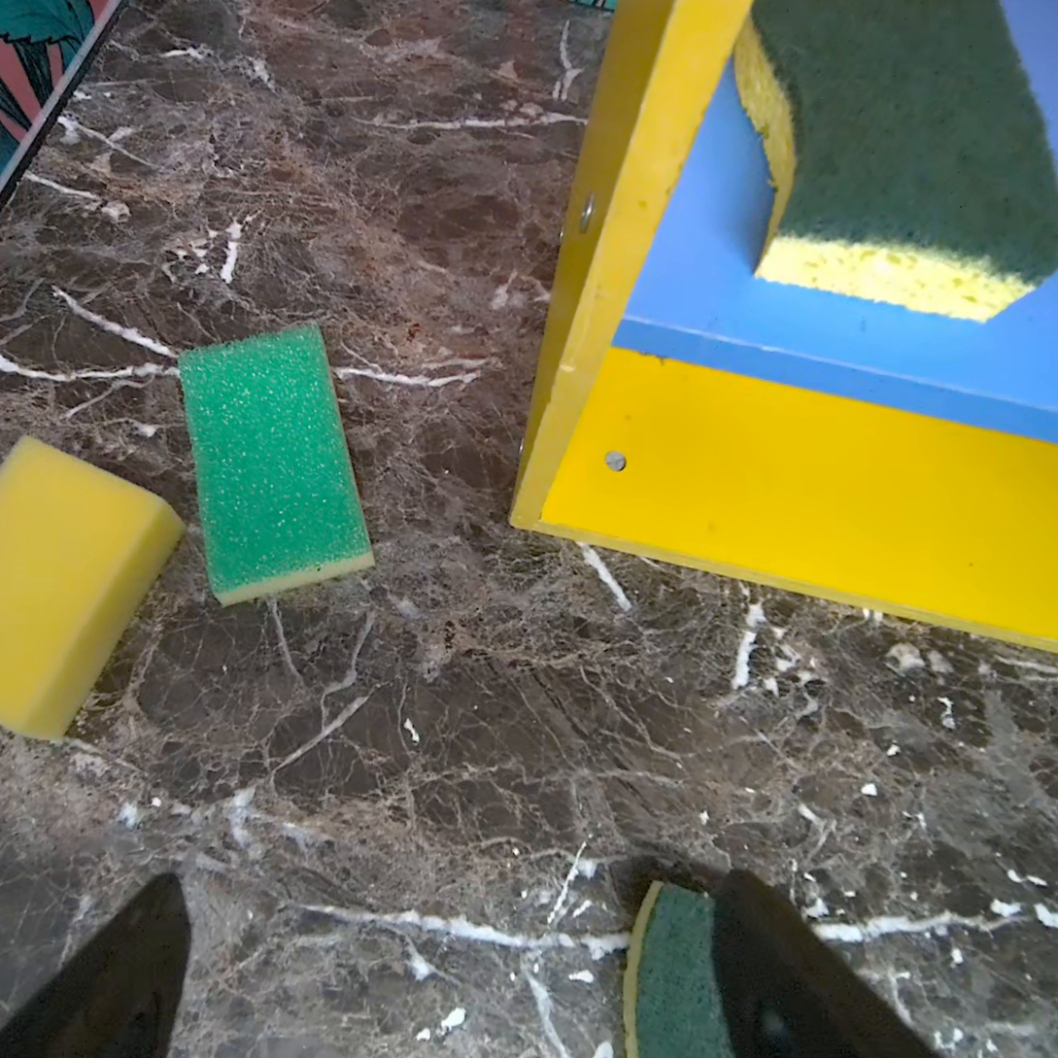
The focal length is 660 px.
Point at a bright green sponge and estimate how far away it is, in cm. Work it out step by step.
Location: (279, 497)
Opposite edges: (239, 343), (295, 586)
Apparent span = sqrt((295 - 239)**2 + (586 - 343)**2) = 249 px
Actual span ~ 11.5 cm
Depth = focal length * actual span / apparent span = 660 * 11.5 / 249 = 30.5 cm
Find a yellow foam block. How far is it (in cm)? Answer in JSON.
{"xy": [6, 628], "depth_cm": 25.4}
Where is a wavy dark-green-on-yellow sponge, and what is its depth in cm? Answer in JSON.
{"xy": [881, 77], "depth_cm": 17.5}
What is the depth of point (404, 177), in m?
0.384
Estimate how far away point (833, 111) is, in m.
0.171
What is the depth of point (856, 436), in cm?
31.9
